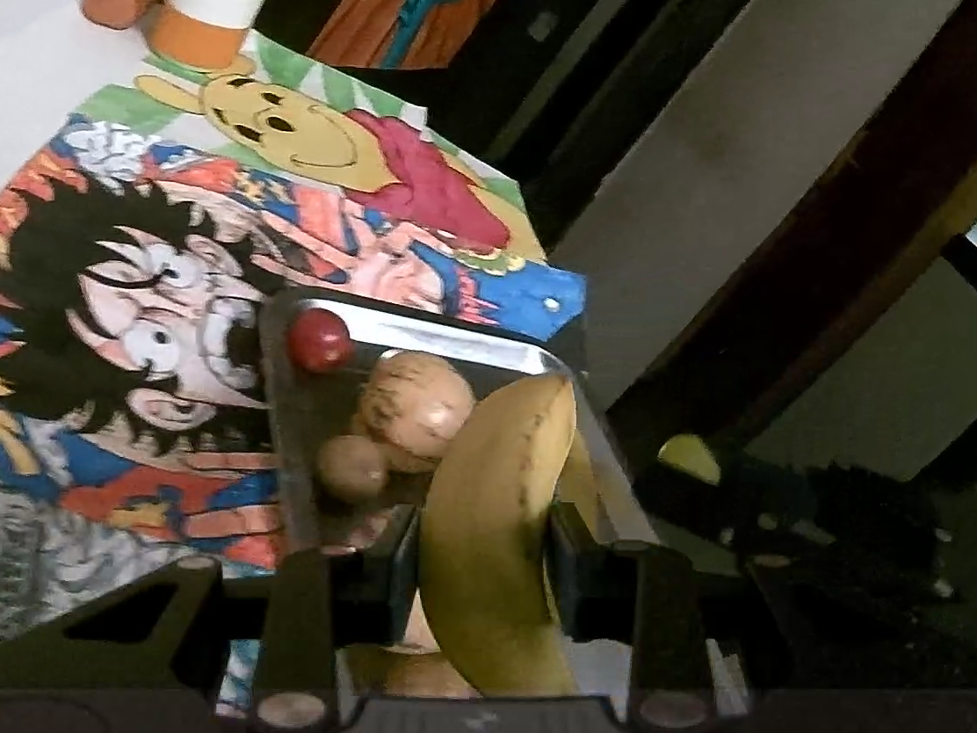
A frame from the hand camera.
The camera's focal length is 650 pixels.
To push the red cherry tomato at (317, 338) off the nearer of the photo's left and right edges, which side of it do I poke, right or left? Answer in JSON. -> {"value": "right"}
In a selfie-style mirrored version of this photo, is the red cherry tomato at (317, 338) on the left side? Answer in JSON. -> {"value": "no"}
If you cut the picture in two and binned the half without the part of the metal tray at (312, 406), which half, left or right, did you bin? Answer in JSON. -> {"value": "right"}
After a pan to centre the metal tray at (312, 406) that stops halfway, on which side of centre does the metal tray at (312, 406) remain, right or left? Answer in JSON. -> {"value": "left"}
